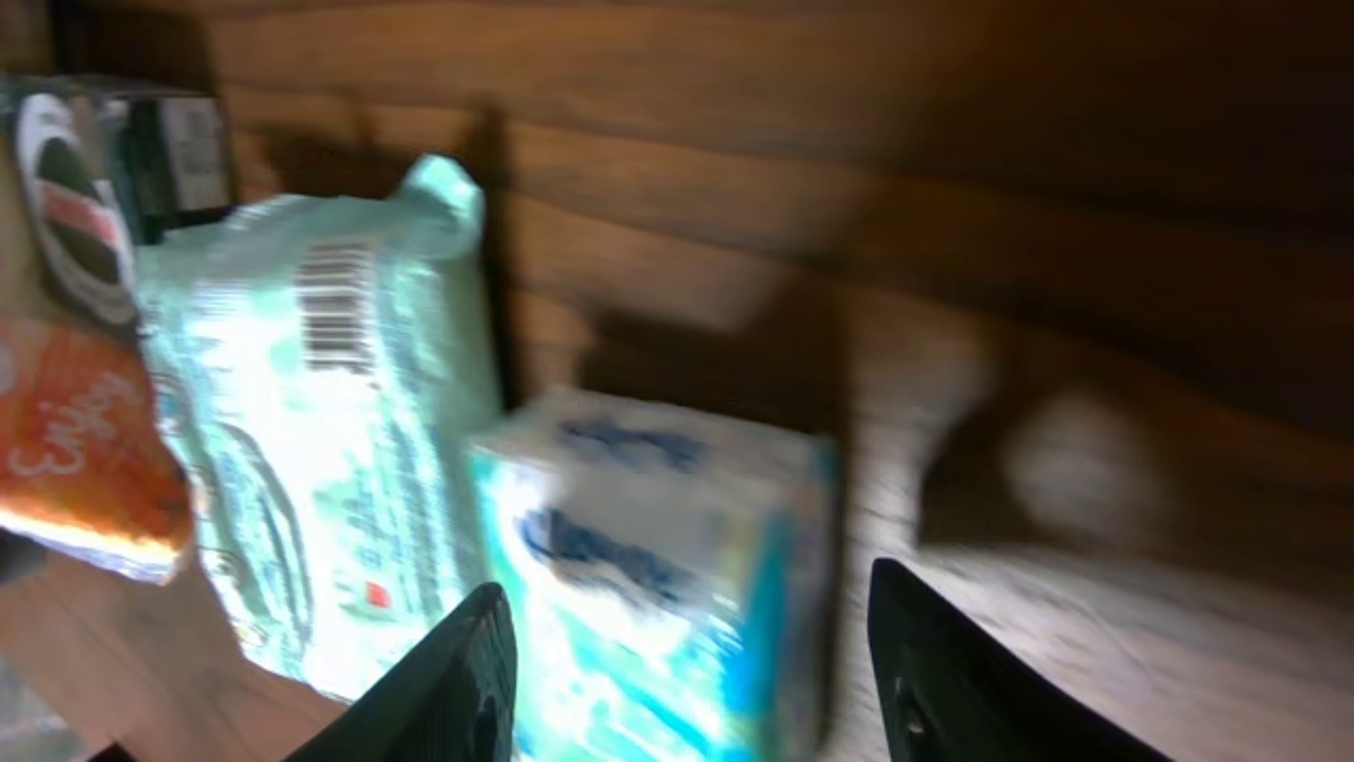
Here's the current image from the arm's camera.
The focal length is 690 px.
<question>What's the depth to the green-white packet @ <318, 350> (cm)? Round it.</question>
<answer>about 12 cm</answer>
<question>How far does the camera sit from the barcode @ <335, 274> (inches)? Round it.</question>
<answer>about 4 in</answer>
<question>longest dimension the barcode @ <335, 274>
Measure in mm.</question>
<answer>about 21 mm</answer>
